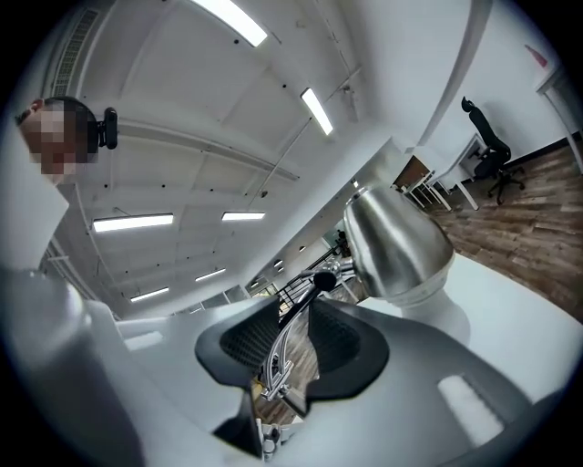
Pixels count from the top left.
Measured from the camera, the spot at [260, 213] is 11.3 feet away.
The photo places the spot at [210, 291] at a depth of 15.5 feet.
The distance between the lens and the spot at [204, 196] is 9.0 feet.
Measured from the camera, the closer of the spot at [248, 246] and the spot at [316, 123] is the spot at [316, 123].
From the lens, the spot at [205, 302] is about 14.5 feet away.
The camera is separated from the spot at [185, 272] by 14.7 feet.
